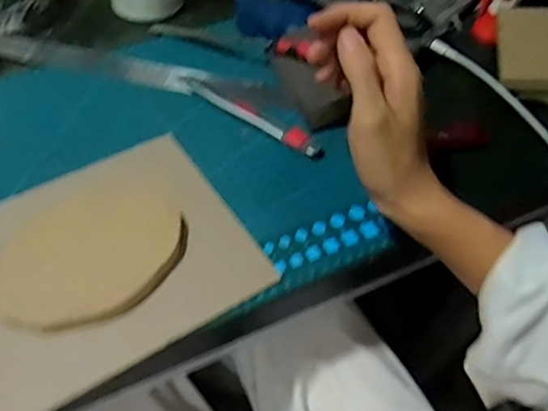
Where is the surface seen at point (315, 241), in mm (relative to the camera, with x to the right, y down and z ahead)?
(29, 26, 384)

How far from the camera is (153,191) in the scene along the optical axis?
39.6 cm

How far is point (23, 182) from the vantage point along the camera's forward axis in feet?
1.297

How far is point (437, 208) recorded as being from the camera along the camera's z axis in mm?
344

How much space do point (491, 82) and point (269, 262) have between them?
0.266m

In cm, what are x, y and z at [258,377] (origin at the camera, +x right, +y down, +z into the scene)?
(-1.4, 15.8, 48.6)

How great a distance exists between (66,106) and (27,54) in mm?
89

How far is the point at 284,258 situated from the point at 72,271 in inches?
5.66

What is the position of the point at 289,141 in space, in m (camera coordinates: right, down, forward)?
(0.012, -0.052, 0.437)

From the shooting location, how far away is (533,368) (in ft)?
1.124

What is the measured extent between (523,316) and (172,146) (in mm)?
280

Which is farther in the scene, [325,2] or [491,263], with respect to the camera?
[325,2]

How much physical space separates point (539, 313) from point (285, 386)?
0.222 metres

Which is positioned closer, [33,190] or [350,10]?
[350,10]

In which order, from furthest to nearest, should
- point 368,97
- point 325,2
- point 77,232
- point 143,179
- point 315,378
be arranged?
point 325,2
point 315,378
point 143,179
point 77,232
point 368,97

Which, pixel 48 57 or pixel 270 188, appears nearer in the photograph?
pixel 270 188

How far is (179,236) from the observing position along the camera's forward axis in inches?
14.65

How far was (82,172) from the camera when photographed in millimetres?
409

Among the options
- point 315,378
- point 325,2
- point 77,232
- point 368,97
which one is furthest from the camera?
point 325,2

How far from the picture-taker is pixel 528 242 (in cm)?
34.6

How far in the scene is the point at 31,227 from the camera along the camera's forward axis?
1.209 ft

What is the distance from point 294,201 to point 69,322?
182mm

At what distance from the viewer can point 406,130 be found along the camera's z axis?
32.7cm
